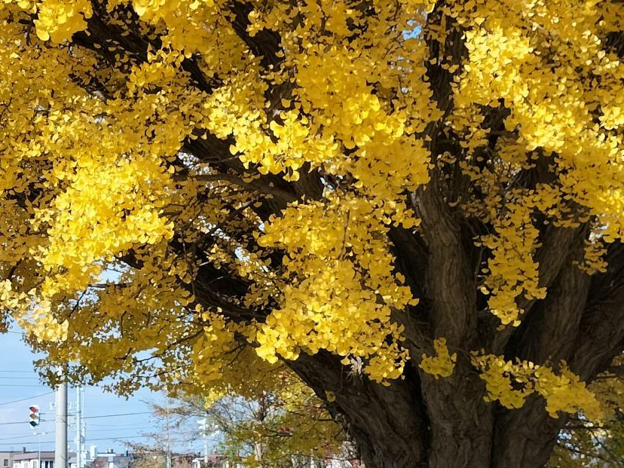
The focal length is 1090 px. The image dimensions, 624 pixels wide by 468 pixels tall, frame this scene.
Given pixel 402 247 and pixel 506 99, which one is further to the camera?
pixel 402 247

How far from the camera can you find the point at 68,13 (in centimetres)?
549

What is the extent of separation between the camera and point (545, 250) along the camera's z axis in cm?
809

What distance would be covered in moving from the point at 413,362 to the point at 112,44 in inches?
136

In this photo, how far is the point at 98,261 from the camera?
5.70m

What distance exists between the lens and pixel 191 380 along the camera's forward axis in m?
9.50

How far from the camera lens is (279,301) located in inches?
297

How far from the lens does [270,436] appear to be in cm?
1265

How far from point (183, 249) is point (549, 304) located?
285cm

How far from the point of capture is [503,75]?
5644 millimetres

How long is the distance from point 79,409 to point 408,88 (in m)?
64.7

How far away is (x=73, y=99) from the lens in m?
6.66

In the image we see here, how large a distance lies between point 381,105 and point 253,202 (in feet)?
9.27

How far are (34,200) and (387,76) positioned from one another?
2.88 meters

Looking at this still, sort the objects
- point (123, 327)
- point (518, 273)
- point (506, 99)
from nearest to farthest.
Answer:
1. point (506, 99)
2. point (518, 273)
3. point (123, 327)

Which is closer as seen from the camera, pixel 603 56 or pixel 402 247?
pixel 603 56

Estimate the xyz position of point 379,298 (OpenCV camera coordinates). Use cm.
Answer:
(40, 39, 665)

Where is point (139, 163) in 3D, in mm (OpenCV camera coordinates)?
(-933, -382, 5845)

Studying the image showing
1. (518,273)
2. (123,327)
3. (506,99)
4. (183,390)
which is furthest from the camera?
(183,390)

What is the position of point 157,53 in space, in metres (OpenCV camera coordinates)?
(-0.95, -1.10, 6.63)

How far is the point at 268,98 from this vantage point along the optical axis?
6.76 m

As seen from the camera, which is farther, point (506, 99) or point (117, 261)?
point (117, 261)

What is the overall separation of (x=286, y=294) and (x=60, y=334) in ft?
4.43
